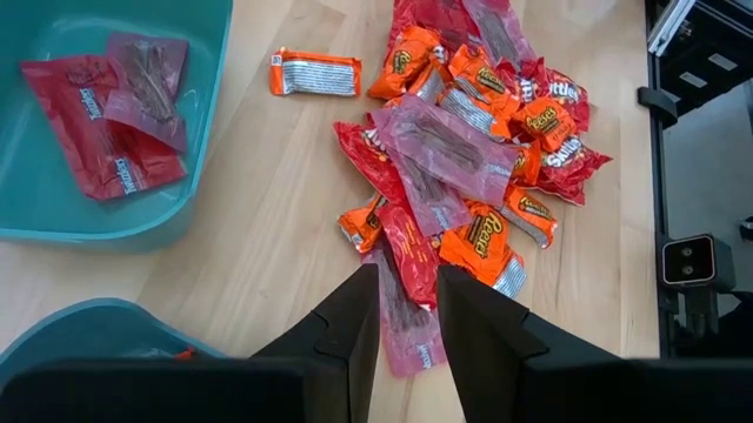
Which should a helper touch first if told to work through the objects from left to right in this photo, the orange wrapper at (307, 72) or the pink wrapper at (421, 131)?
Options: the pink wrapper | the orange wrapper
the orange wrapper

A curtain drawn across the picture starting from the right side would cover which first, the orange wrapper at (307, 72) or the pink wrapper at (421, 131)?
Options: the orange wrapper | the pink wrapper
the pink wrapper

